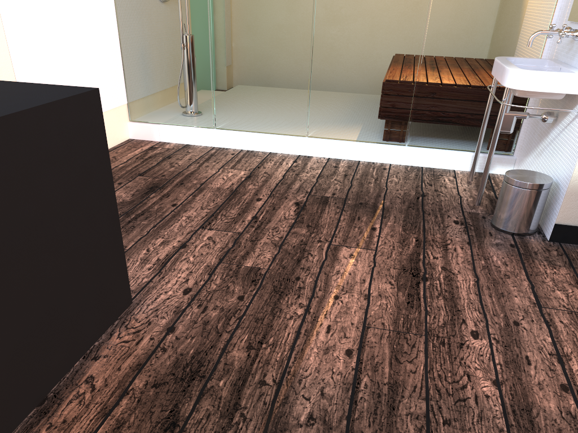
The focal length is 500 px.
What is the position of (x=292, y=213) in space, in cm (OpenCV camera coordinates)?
(2, -12, 262)

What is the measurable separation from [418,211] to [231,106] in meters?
1.60

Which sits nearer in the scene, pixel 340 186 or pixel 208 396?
pixel 208 396

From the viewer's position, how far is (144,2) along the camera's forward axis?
3342 millimetres

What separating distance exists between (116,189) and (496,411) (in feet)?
7.41

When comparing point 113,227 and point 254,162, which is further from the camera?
point 254,162

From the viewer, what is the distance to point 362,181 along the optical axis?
3.11m

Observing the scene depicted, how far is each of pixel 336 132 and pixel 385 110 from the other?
1.20ft

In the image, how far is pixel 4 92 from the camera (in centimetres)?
133

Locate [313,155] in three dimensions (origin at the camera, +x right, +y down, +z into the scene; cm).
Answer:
(17, -57, 355)

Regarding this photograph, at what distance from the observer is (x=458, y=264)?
2184 mm

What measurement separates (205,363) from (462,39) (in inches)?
99.4

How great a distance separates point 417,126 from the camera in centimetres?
332

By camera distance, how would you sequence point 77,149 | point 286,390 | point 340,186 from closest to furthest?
point 77,149 → point 286,390 → point 340,186

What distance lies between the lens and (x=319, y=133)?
3487 mm

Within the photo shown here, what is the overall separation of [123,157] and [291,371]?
92.6 inches

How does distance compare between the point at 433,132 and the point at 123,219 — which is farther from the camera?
the point at 433,132

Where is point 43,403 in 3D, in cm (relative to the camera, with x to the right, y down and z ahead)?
(-69, 47, 140)

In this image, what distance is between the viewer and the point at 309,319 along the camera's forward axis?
5.85 feet

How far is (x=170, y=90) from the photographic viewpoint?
3579mm

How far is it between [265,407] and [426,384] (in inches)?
19.5

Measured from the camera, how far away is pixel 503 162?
328cm

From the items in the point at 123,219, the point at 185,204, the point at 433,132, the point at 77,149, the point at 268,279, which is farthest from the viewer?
the point at 433,132
